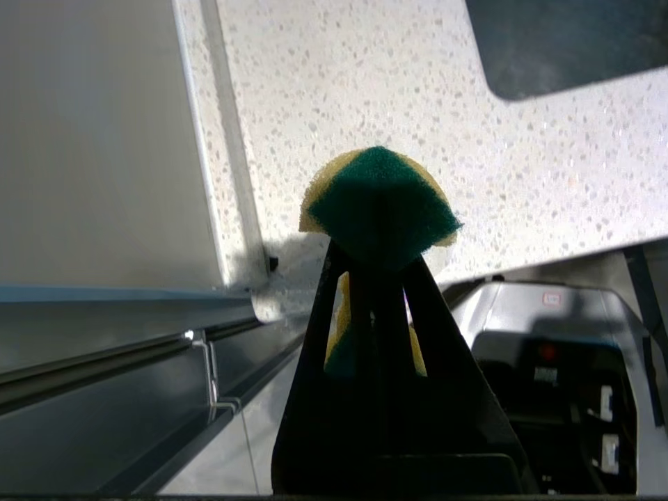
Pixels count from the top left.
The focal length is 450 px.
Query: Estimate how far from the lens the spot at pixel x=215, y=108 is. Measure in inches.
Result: about 9.8 inches
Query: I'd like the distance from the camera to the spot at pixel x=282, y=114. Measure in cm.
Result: about 28.8 centimetres
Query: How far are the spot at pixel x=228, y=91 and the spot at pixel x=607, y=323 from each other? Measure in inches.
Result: about 33.4 inches
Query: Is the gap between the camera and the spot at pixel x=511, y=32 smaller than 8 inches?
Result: nope
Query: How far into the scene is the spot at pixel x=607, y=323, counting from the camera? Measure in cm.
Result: about 84.9 centimetres
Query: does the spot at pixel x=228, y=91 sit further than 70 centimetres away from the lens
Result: nope
